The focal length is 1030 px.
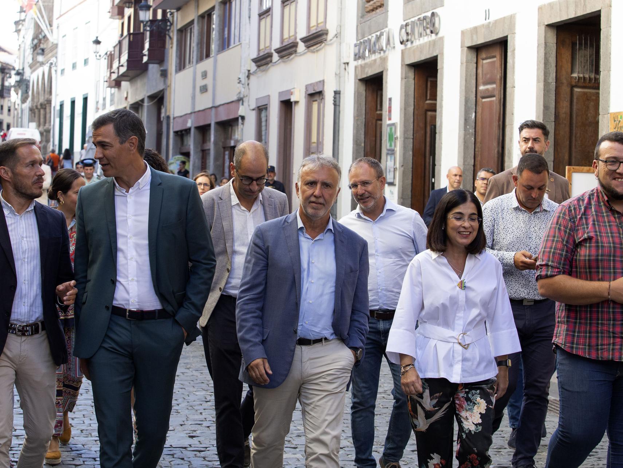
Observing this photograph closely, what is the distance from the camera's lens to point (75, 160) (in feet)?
172

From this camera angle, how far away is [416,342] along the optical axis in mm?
5226

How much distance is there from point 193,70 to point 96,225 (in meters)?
26.2

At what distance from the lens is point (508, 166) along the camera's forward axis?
43.3 feet

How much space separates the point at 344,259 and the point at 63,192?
275 centimetres

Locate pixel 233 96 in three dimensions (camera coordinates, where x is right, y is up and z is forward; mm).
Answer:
(-2001, 3540, 26673)

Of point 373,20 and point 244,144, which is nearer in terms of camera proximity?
point 244,144

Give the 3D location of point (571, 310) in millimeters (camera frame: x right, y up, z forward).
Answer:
(1278, -377, 5082)

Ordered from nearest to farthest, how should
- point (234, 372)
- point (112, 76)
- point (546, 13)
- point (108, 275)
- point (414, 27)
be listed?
point (108, 275) < point (234, 372) < point (546, 13) < point (414, 27) < point (112, 76)

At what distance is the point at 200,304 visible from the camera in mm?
5125

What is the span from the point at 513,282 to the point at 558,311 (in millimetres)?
1370

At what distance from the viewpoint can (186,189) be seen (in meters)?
5.22

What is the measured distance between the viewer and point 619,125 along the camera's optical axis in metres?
10.7

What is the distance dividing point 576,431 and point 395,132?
41.4ft

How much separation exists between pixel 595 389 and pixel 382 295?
5.46 feet

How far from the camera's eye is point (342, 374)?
5117mm

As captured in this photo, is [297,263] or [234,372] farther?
[234,372]

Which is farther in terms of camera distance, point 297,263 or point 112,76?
point 112,76

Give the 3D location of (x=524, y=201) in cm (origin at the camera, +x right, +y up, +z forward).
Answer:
(136, 21, 660)

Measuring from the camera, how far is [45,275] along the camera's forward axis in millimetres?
5297

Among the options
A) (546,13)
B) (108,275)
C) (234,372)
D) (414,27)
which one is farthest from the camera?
(414,27)

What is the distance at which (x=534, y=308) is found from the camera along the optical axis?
656cm

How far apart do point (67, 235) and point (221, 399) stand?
140cm
